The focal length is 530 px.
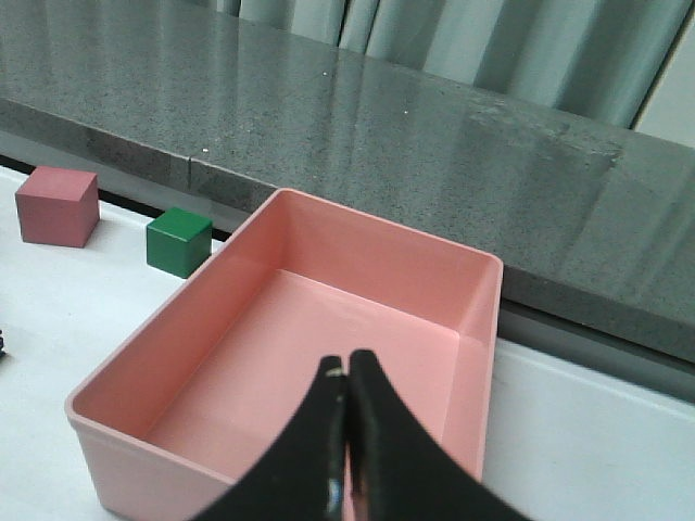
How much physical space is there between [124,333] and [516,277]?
0.38 meters

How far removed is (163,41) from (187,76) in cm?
15.9

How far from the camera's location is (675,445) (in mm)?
507

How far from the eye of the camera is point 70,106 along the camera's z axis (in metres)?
0.63

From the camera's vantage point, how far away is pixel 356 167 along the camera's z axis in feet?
2.15

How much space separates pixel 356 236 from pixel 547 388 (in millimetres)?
244

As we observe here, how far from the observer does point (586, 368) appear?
57.3cm

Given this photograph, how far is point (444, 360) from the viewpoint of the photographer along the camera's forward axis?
1.753 feet

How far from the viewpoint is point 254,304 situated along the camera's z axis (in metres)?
0.54

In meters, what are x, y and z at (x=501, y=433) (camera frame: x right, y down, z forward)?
(0.139, 0.165, 0.478)

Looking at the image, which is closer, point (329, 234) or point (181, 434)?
point (181, 434)

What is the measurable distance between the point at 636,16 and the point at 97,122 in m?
0.94

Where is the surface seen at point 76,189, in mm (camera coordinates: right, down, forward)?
(-277, -61, 559)

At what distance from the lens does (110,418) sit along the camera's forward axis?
1.145 feet

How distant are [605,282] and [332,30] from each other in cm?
79.9

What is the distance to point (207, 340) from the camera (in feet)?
1.53

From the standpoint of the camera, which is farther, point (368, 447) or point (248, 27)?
point (248, 27)

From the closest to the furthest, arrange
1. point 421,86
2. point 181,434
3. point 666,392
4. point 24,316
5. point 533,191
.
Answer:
point 181,434, point 24,316, point 666,392, point 533,191, point 421,86

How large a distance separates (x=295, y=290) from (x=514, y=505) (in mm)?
286

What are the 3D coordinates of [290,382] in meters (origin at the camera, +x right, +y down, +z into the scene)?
(-0.047, 0.118, 0.468)

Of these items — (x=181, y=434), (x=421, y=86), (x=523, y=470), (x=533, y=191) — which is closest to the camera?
(x=181, y=434)

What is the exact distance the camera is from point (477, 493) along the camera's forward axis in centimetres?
6.6
